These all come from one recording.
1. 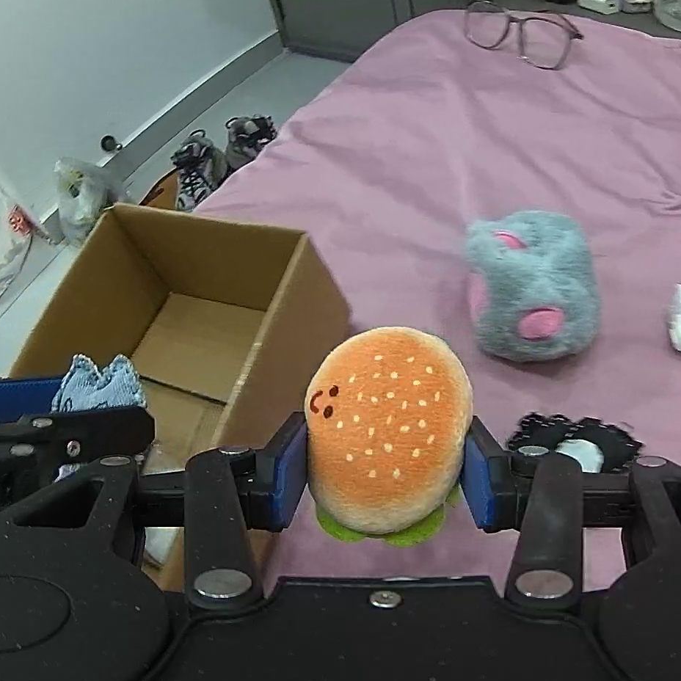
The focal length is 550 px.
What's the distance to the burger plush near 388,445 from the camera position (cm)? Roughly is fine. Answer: 12 cm
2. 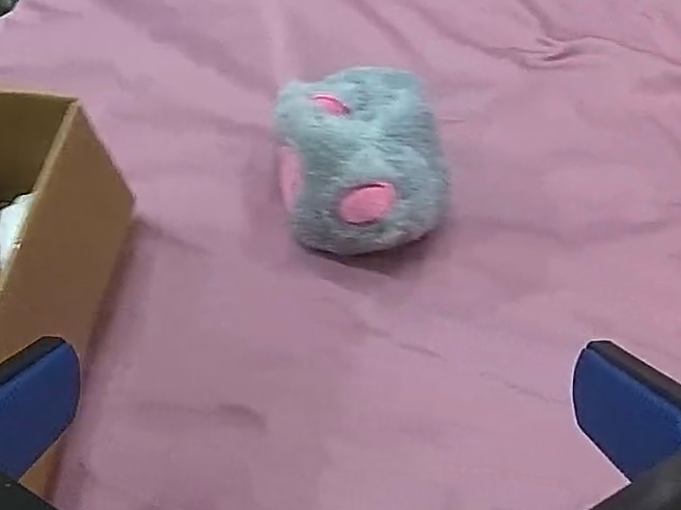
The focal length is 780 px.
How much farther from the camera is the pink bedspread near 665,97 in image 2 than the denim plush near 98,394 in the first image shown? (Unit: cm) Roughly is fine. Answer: 22 cm
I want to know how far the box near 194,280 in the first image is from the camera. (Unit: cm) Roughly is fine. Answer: 36 cm
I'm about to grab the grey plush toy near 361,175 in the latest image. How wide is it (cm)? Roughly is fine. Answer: 7 cm
